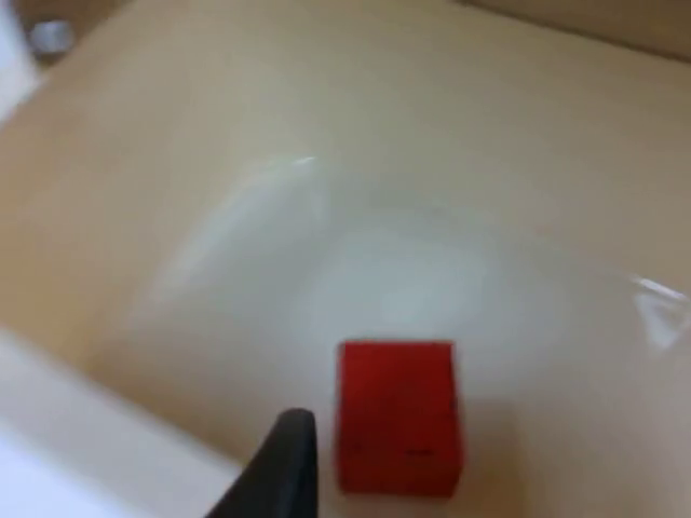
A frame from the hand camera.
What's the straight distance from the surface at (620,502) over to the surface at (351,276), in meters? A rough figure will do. Looks like 0.16 m.
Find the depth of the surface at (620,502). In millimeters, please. Somewhere near 276 mm.
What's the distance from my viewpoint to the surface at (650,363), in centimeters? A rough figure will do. 31 cm or so.
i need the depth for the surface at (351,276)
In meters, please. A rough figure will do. 0.34 m.
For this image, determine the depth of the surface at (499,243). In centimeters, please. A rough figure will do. Roughly 35 cm.
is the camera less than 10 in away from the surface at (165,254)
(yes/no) No
